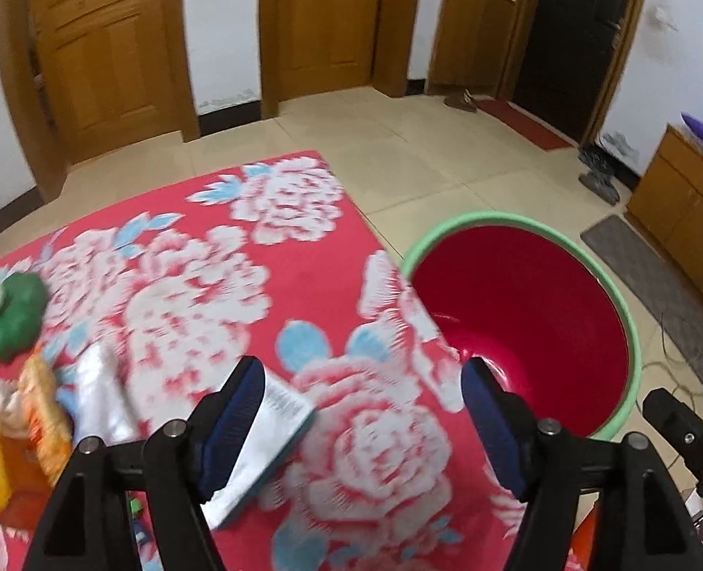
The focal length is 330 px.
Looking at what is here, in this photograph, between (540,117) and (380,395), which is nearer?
(380,395)

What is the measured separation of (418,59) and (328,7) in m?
0.695

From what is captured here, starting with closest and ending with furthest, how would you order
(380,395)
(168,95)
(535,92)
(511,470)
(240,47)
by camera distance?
(511,470)
(380,395)
(240,47)
(168,95)
(535,92)

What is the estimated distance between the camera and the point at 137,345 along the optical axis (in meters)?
0.198

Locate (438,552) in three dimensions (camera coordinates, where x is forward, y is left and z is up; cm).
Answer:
(12.9, -4.4, -14.4)

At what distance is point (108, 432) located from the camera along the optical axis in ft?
0.452

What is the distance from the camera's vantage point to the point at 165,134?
1543mm

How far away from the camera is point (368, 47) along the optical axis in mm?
1827

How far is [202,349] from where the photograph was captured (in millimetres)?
202

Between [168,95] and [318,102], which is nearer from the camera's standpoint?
[168,95]

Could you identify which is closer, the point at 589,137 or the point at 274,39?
the point at 274,39

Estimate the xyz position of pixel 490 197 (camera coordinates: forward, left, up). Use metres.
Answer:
(1.273, -0.585, 0.372)

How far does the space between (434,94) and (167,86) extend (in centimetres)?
177.9

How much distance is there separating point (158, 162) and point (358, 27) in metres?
1.497

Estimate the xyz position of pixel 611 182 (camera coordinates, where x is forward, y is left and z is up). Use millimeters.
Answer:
(1537, -1646, 642)

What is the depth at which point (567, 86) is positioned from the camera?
171.2 centimetres

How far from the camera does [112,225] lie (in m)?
0.275

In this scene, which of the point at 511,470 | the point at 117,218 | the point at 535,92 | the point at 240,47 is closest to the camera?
the point at 511,470

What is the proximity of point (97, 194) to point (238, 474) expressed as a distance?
5.511 feet

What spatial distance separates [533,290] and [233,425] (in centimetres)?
36.5

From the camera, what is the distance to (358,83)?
6.602ft

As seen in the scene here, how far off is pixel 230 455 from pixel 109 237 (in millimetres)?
293

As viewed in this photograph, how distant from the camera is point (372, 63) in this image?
194.6cm
